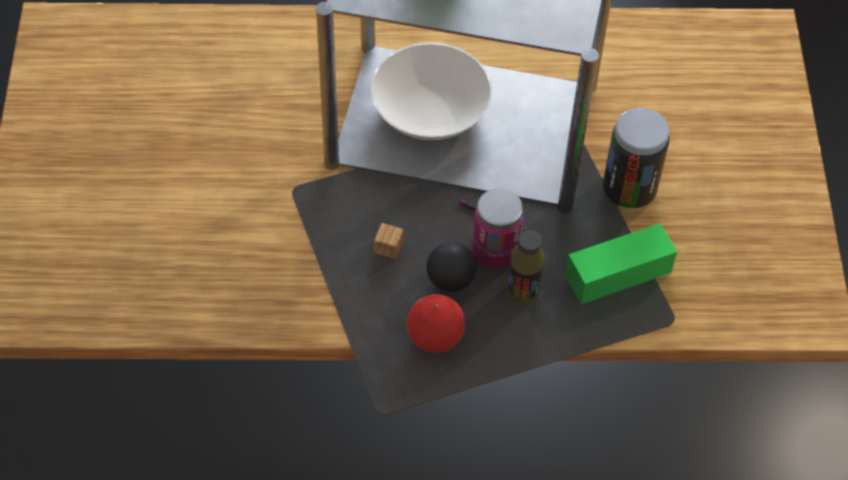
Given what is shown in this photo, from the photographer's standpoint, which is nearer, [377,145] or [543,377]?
[377,145]

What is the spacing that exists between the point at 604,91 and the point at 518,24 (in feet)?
1.288

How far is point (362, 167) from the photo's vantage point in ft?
7.181

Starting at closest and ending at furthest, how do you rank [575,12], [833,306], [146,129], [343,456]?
1. [575,12]
2. [833,306]
3. [146,129]
4. [343,456]

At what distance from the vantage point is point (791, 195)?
2185mm

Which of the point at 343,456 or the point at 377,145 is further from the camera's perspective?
the point at 343,456

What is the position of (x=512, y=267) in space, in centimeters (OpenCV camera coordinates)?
(11.5, 3.6, 202.0)

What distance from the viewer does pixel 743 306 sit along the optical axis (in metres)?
2.080

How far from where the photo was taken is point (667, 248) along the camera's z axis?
81.37 inches

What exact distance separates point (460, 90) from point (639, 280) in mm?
398

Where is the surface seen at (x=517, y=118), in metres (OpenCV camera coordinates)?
(0.135, -0.175, 2.244)

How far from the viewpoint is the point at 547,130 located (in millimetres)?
2233

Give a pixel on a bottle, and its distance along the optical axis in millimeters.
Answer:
(526, 268), 2000 millimeters

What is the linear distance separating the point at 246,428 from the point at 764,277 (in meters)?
1.210

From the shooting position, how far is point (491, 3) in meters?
1.943

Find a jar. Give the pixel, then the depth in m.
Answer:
(497, 227), 2.022 m

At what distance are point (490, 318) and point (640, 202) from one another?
0.908 feet

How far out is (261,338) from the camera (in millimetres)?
2037

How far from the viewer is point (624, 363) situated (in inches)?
120.48
